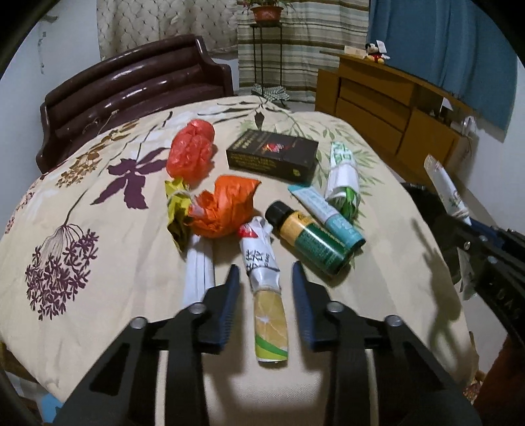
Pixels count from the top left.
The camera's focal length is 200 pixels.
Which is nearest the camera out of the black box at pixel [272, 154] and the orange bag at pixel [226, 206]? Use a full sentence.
Between the black box at pixel [272, 154] and the orange bag at pixel [226, 206], the one more in the foreground is the orange bag.

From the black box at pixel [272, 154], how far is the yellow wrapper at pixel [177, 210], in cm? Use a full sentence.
In the real scene, the black box at pixel [272, 154] and the yellow wrapper at pixel [177, 210] are separated by 10.9 cm, point to point.

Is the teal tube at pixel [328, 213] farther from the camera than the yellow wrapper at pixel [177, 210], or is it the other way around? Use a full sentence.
Of the teal tube at pixel [328, 213] and the yellow wrapper at pixel [177, 210], the one farther from the camera is the teal tube.

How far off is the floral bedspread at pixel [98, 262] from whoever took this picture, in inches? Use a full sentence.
From where the picture was taken, the floral bedspread at pixel [98, 262] is about 5.3 in away.

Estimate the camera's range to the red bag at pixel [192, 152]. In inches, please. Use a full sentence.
The distance from the camera to the red bag at pixel [192, 152] is 7.2 in.

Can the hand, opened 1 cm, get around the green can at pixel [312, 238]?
nope

